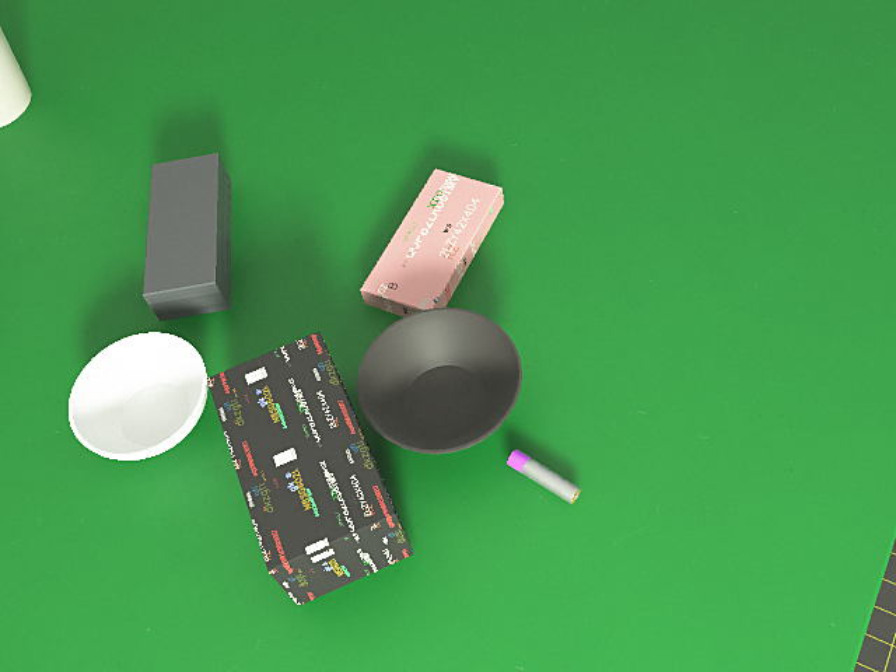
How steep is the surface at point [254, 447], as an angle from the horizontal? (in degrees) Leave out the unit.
0
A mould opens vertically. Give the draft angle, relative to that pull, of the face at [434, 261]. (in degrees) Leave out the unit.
90
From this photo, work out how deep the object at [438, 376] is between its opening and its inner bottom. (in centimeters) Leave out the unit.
3.1
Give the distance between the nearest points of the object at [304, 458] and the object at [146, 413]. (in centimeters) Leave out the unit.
1.2
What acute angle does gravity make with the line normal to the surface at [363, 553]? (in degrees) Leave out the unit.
90
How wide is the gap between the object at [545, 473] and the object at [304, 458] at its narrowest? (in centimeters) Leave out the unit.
7.0
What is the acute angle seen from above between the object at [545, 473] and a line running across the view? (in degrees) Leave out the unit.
37
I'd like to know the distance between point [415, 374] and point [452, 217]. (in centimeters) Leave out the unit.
11.8
